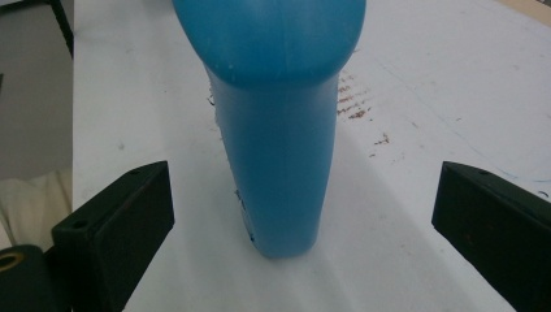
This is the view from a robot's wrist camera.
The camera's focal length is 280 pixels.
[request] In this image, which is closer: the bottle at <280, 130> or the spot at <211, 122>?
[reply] The bottle at <280, 130>.
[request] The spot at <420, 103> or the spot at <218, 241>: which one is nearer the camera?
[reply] The spot at <218, 241>.
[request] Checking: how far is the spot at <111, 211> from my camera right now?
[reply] 0.065 metres.
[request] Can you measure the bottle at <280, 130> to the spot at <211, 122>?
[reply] 0.188 metres.
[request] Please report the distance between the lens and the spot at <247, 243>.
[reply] 0.190 metres.
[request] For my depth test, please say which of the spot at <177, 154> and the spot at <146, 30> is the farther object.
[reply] The spot at <146, 30>.
